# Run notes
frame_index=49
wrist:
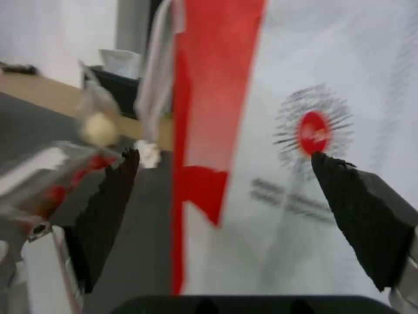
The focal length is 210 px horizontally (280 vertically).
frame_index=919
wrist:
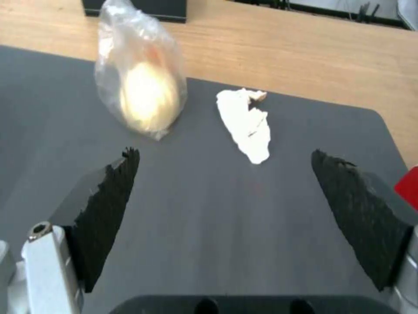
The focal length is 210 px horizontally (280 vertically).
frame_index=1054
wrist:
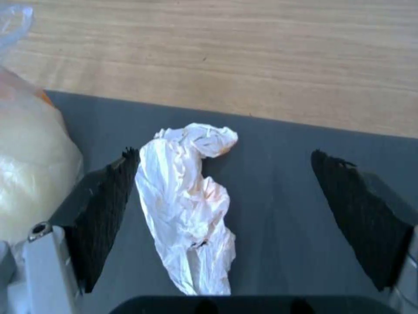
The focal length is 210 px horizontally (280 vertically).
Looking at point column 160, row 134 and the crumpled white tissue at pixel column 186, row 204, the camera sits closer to the crumpled white tissue at pixel column 186, row 204.
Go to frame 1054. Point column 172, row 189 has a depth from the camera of one hundred forty-two millimetres.
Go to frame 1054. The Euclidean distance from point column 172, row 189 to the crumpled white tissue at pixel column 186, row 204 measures thirteen millimetres.
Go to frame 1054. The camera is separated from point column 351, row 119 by one hundred ninety-two millimetres.
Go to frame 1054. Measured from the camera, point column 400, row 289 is seventy-three millimetres away.
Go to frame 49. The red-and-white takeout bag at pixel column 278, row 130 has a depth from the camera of one hundred thirty-two millimetres.
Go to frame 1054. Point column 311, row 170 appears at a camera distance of one hundred sixty-seven millimetres.
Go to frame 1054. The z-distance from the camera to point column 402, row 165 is one hundred seventy-two millimetres.
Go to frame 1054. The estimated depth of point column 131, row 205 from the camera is one hundred fifty-three millimetres.
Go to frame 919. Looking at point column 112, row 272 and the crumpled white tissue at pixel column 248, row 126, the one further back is the crumpled white tissue at pixel column 248, row 126.
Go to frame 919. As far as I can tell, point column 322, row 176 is one hundred eleven millimetres from the camera.
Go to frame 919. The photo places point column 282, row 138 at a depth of two hundred eighty-nine millimetres.
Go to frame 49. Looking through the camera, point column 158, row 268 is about two hundred ninety-three millimetres away.
